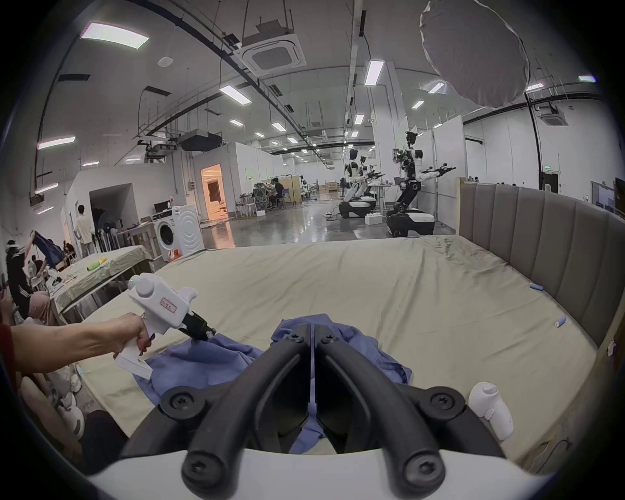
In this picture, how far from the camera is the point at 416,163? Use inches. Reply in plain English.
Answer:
The camera sees the point at 416,163 at a depth of 79.3 in.
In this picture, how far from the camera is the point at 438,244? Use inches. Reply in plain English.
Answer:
The camera sees the point at 438,244 at a depth of 34.3 in.
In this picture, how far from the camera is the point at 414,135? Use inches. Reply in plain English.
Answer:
The camera sees the point at 414,135 at a depth of 80.6 in.
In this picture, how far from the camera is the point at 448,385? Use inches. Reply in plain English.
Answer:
The camera sees the point at 448,385 at a depth of 8.5 in.
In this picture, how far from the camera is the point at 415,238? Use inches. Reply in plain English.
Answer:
The camera sees the point at 415,238 at a depth of 40.2 in.
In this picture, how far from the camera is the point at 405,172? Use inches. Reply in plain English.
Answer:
The camera sees the point at 405,172 at a depth of 92.0 in.
